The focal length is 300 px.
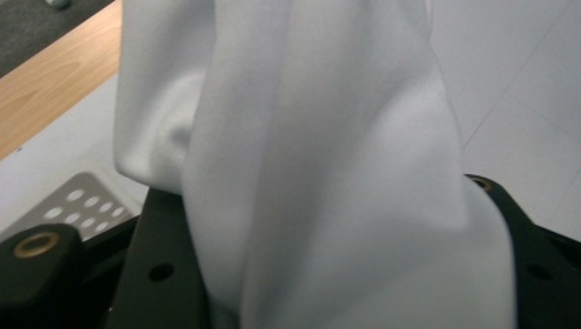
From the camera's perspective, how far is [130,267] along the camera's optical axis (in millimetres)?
59

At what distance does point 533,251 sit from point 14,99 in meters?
0.381

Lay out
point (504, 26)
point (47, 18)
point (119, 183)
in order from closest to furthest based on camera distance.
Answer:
1. point (119, 183)
2. point (504, 26)
3. point (47, 18)

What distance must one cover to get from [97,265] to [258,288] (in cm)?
3.9

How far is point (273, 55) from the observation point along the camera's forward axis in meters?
0.061

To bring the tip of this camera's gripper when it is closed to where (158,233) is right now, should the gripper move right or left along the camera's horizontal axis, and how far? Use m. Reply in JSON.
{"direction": "left", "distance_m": 0.035}

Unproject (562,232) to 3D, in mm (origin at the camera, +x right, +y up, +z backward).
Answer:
(234, -58, -254)

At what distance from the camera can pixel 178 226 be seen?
0.070m

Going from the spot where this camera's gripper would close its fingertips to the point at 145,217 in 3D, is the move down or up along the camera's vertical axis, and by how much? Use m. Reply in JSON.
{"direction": "down", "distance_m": 0.017}

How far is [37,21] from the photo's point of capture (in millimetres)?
933

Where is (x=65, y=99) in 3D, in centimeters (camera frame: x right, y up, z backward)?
(-21.1, 6.1, -27.6)

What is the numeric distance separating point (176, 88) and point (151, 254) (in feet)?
0.134

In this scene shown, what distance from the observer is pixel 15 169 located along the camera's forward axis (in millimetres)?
250

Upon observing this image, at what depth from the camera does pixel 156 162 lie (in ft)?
0.248

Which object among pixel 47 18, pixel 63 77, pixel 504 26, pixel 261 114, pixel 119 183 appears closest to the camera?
pixel 261 114

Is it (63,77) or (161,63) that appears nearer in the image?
(161,63)

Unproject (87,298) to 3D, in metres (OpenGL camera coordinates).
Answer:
(-0.046, -0.030, -0.066)

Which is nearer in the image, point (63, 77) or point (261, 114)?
point (261, 114)

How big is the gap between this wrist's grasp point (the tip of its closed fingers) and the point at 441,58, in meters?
0.273

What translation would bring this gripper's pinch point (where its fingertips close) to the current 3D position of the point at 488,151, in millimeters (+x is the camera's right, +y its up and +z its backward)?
(180, 8, -168)

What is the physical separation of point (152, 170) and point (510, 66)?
0.367m

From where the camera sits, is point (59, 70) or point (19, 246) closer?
point (19, 246)

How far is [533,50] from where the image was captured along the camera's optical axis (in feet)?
1.036

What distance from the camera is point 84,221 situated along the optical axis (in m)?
0.236

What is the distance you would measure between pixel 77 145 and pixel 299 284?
27.3 cm

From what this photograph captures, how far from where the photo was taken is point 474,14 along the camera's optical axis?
1.076 feet

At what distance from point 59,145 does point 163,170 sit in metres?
0.250
